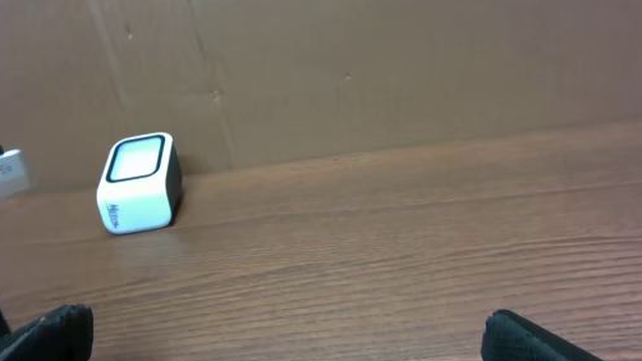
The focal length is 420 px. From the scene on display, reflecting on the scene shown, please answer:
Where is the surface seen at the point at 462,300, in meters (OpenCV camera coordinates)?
(0.113, 0.096, 0.344)

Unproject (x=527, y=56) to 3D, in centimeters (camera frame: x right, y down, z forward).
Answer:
(26.9, -16.2, 56.2)

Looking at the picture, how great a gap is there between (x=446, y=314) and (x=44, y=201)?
63.3 centimetres

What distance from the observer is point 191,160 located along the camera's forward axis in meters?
0.643

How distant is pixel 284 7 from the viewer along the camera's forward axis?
539 millimetres

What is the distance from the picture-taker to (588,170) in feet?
1.621

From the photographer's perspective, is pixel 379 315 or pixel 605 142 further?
pixel 605 142

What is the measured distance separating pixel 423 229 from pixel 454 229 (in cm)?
2.9

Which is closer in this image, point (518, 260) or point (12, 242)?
point (518, 260)

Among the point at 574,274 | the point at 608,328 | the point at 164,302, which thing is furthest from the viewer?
the point at 164,302

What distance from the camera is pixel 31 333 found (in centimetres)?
7.2

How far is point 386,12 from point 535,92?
23.0cm

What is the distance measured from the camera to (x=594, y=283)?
1.124 feet

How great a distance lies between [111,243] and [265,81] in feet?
0.977

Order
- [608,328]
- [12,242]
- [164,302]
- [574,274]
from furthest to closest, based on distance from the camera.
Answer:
[12,242] → [164,302] → [574,274] → [608,328]

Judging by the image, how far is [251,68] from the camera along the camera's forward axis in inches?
22.69

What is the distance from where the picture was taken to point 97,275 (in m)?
0.437

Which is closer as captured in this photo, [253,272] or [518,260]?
[518,260]

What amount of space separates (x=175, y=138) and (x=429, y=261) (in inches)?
16.71

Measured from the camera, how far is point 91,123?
62.1 centimetres

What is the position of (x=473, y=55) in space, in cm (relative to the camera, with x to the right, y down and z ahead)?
(20.0, -16.5, 56.2)

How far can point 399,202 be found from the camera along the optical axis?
49.0cm

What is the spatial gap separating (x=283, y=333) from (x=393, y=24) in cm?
40.8
